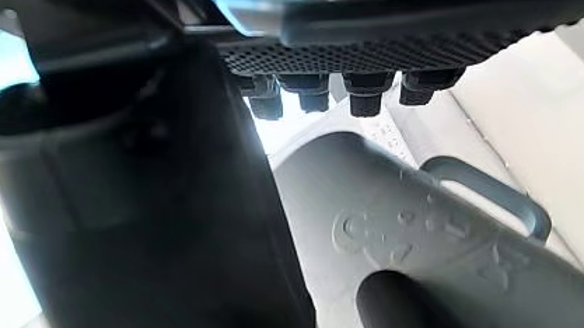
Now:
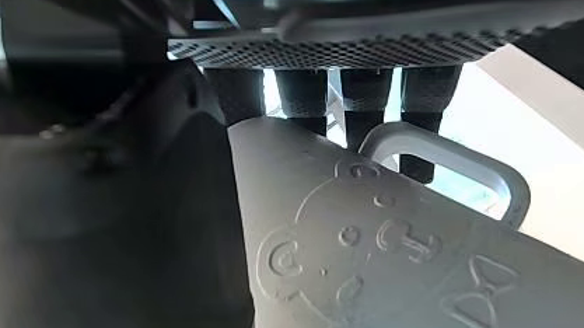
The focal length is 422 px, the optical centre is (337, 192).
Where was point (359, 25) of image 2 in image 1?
on the gripper
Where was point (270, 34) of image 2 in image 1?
on the gripper
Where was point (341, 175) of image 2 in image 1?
moved
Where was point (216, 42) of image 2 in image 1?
on the gripper
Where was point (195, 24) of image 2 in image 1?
on the gripper
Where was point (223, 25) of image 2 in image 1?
on the gripper
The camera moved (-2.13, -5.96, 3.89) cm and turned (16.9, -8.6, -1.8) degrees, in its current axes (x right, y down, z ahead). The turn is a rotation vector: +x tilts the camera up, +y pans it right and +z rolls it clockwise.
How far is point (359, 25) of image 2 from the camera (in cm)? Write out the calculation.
Same point in image 1: it moves with the camera, so can't triangulate
Depth by eye ≈ 5.5 cm
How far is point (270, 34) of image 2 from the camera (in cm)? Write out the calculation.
Same point in image 1: it moves with the camera, so can't triangulate
Depth by eye ≈ 6.4 cm
